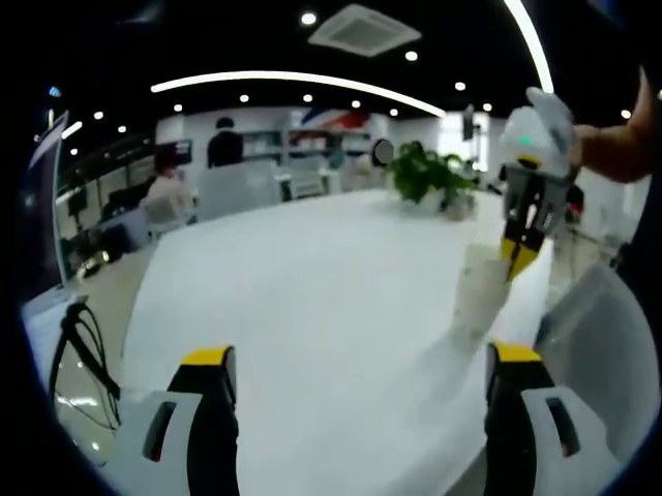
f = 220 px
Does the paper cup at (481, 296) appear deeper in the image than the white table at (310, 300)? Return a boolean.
False
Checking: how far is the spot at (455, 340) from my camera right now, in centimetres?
27.8 cm.
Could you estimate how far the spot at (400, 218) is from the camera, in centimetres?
84.5 cm.
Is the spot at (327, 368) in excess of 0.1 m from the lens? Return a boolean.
True
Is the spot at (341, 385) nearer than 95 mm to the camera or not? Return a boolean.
False
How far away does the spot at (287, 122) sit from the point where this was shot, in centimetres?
457.3 cm.
